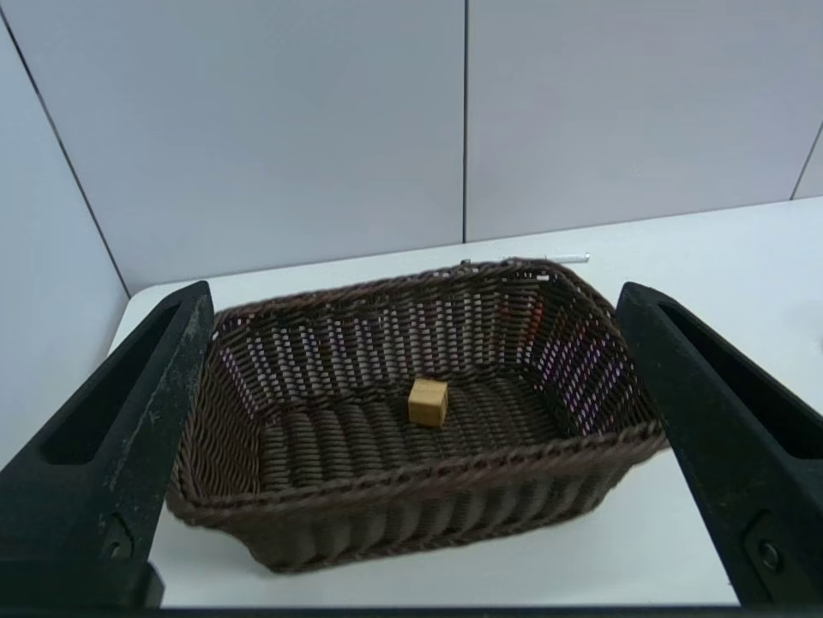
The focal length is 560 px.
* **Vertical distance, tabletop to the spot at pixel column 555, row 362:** 39 mm
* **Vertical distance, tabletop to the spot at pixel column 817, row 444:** 286 mm
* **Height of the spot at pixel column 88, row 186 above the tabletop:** 129 mm
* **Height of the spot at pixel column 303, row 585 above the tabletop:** 0 mm
